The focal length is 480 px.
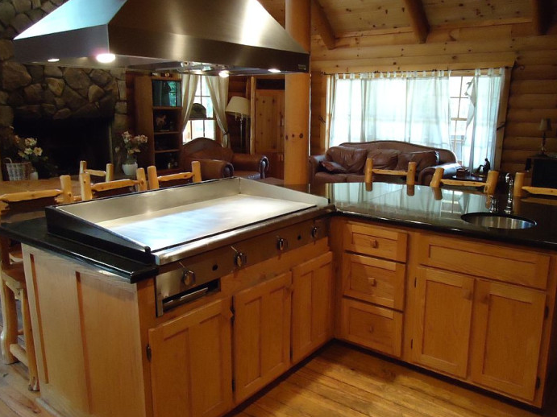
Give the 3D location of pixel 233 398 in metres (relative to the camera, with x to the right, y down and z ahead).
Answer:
(-0.20, 0.85, 2.17)

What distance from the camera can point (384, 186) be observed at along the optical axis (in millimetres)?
3471

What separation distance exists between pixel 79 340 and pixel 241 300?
663mm

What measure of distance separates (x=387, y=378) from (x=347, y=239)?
770mm

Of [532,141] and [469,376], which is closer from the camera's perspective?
[469,376]

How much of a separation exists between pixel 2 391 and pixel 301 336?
4.97 feet

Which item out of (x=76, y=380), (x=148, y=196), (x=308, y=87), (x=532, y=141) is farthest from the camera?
(x=532, y=141)

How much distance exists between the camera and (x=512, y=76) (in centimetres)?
609

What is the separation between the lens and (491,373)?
7.58 feet

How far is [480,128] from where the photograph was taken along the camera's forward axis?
6.42 meters

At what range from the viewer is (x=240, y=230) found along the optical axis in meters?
2.04

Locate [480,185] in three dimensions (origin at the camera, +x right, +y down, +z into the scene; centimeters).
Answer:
(122, -14, 289)

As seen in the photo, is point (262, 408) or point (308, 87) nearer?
point (262, 408)

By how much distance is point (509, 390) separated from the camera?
7.45ft

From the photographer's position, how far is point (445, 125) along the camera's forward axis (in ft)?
22.2

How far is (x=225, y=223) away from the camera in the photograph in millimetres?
2217

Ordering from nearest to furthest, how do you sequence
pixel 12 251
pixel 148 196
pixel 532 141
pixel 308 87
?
pixel 148 196, pixel 12 251, pixel 308 87, pixel 532 141

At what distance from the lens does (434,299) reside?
2.43m

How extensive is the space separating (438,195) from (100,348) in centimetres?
219

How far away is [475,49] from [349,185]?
408 cm

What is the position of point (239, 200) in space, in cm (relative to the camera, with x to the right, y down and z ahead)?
(-22, -4, 276)

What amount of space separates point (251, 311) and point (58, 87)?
15.4ft
